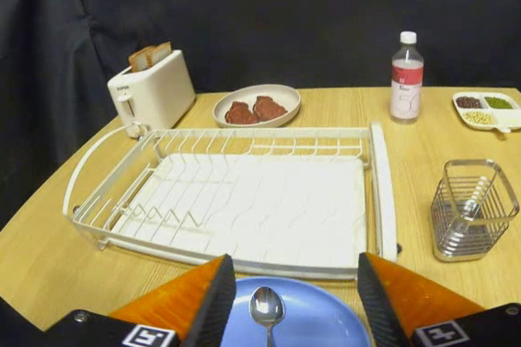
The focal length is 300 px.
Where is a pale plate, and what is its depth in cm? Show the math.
Position in the image: (278, 91)
Endpoints: (215, 105), (299, 105)
Size in pixels = 299 - 215 = 84 px
Real size ≈ 19.0 cm
Distance = focal length * real size / size in pixels = 300 * 19.0 / 84 = 67.9 cm
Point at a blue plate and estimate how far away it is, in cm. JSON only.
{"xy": [318, 335], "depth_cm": 22.0}
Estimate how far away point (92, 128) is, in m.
0.90
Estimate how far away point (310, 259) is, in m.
0.31
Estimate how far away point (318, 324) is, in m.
0.23
